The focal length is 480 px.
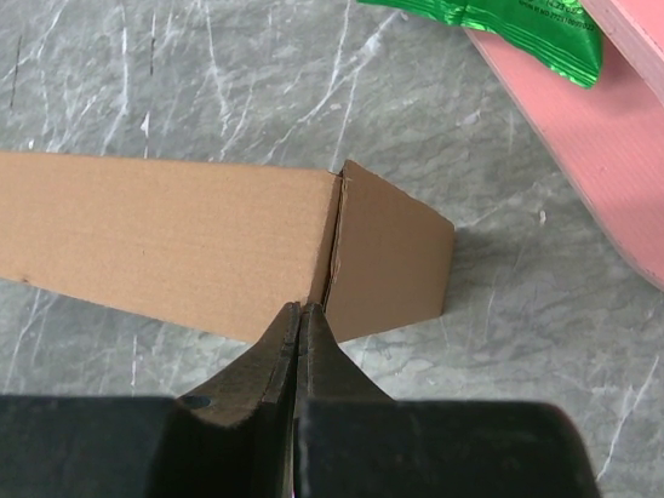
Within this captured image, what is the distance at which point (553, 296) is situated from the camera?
0.291 meters

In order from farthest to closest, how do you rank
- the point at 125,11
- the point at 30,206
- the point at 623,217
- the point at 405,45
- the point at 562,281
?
the point at 125,11 > the point at 405,45 > the point at 562,281 > the point at 623,217 > the point at 30,206

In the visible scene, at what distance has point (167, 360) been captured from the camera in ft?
1.313

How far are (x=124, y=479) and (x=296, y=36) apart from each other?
1.388 feet

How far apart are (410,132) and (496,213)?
0.086 metres

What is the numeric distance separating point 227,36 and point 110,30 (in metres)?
0.165

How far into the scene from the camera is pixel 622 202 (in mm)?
259

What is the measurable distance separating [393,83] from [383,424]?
35.7 cm

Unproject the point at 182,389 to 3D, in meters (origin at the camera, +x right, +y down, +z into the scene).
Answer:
(-0.124, 0.117, 0.389)

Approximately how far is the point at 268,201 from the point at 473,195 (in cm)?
19.9

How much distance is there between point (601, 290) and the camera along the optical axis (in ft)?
0.921

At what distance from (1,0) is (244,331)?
0.705m

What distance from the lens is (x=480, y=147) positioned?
0.325 m

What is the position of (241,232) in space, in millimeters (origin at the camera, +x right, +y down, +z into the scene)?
(-31, -6, 163)

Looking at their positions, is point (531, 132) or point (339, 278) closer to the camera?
point (339, 278)

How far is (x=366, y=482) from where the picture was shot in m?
0.030

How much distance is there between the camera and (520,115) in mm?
318

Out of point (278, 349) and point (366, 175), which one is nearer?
point (278, 349)

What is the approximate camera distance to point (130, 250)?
0.183m

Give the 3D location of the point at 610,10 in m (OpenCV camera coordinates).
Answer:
(0.072, -0.062, 0.125)

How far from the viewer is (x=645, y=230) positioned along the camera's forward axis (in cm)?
25.2

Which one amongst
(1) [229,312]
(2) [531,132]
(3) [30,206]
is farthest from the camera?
(2) [531,132]

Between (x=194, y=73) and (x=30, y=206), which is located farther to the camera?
(x=194, y=73)
